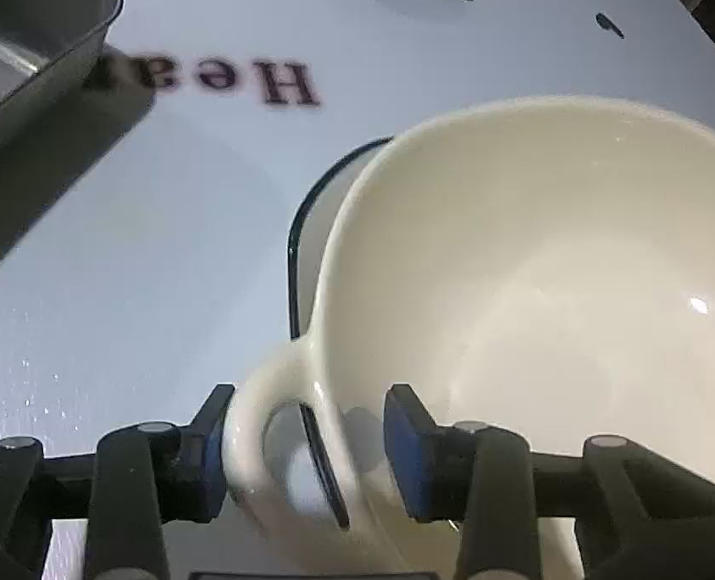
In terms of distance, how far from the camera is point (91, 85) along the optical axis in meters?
0.213

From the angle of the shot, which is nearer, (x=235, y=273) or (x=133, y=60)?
(x=235, y=273)

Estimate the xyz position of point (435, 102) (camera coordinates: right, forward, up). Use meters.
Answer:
(0.037, 0.287, 0.087)

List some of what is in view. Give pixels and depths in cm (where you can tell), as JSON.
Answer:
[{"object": "cream two-handled bowl", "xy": [567, 279], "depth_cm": 20.5}, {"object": "dark-rimmed plate", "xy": [314, 220]}]

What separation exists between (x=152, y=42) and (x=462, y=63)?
0.161m

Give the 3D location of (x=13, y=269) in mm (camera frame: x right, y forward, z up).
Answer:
(-103, 171, 5)

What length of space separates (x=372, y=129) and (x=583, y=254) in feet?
0.346

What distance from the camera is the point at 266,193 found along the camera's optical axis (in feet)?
0.731

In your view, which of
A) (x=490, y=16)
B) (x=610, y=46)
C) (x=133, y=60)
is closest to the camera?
(x=133, y=60)

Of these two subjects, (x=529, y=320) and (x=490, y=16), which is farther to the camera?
(x=490, y=16)

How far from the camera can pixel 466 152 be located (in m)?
0.184

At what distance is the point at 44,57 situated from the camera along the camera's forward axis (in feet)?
0.663

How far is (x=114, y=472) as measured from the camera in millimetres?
85

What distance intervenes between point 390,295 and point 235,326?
52 millimetres

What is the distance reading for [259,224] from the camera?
215mm

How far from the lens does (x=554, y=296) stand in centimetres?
20.5

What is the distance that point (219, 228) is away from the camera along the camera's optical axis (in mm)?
208

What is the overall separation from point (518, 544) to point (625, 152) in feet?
0.528
